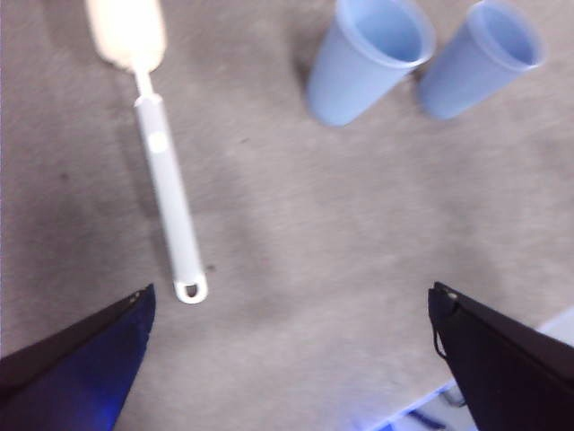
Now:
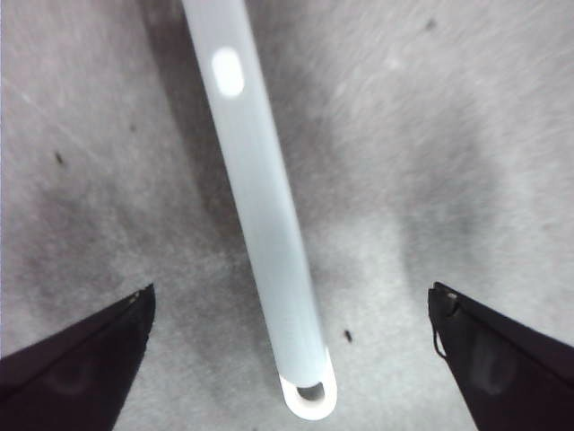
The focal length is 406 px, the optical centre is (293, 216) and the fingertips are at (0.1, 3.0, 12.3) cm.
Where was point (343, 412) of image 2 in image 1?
[208, 306]
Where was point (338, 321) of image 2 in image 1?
[207, 260]
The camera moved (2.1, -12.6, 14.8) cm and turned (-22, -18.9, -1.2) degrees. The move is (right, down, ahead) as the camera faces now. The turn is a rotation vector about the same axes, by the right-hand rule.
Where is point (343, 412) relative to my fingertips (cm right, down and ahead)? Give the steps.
Match in image 1: (208, 306)
Lens distortion: small
With the camera's turn undone = (208, 306) rotated by (22, 18.9, 1.2) degrees = (345, 146)
Parallax in y = 146 - 412 = -266 px
Pixels from centre = 146 - 216 = -70 px
Depth = (focal length · move down - pixels from centre · move ahead) / parallax = (406 · (-12.6) - (-70) · 14.8) / (-266) = (-5115.6 - (-1036)) / (-266) = -4079.6 / (-266) = 15.3 cm
Right of the camera = (x - centre x) · depth / focal length = (343 - 293) · 15.3 / 406 = 1.9 cm
Down from the camera = (y - centre y) · depth / focal length = (412 - 216) · 15.3 / 406 = 7.4 cm
Offset = (right, down, depth) - fingertips = (1.9, 7.4, 15.3) - (0.1, 3.0, 12.3) = (1.8, 4.4, 3.0) cm
Would the fingertips close on that exact spot? no
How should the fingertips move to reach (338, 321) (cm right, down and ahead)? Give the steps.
Match in image 1: (207, 260)
Lens distortion: small
With the camera's turn undone = (207, 260) rotated by (22, 18.9, 1.2) degrees = (344, 100)
Parallax in y = 100 - 321 = -221 px
Pixels from centre = 100 - 216 = -116 px
Depth = (focal length · move down - pixels from centre · move ahead) / parallax = (406 · (-12.6) - (-116) · 14.8) / (-221) = (-5115.6 - (-1716.8)) / (-221) = -3398.8 / (-221) = 15.4 cm
Right of the camera = (x - centre x) · depth / focal length = (338 - 293) · 15.4 / 406 = 1.7 cm
Down from the camera = (y - centre y) · depth / focal length = (321 - 216) · 15.4 / 406 = 4.0 cm
Offset = (right, down, depth) - fingertips = (1.7, 4.0, 15.4) - (0.1, 3.0, 12.3) = (1.6, 1.0, 3.1) cm
Would the fingertips close on that exact spot? no
